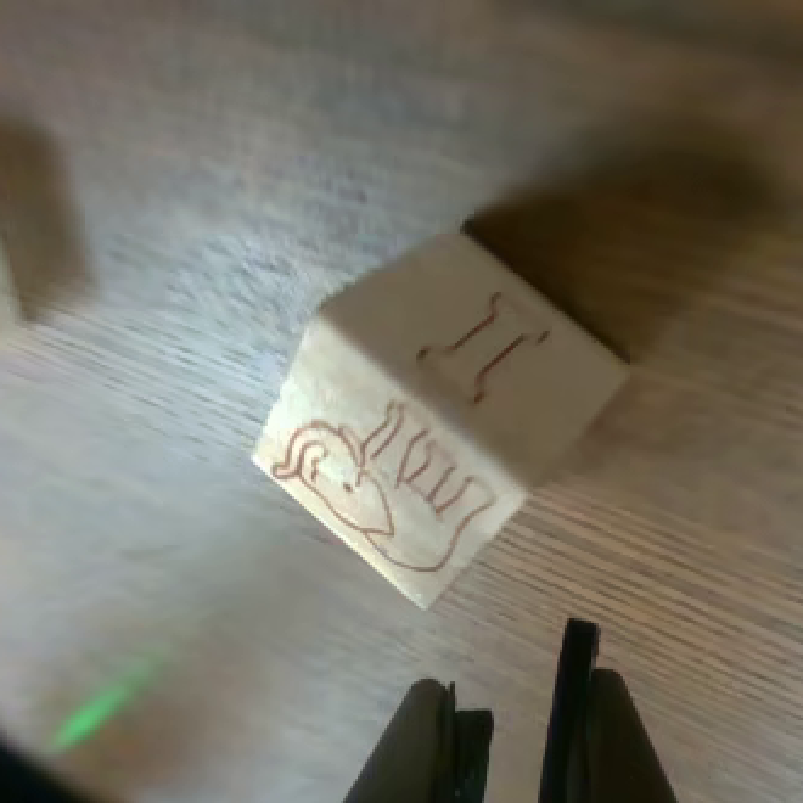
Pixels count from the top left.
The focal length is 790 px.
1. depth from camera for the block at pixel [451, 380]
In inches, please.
3 in
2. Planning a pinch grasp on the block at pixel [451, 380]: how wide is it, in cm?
3 cm
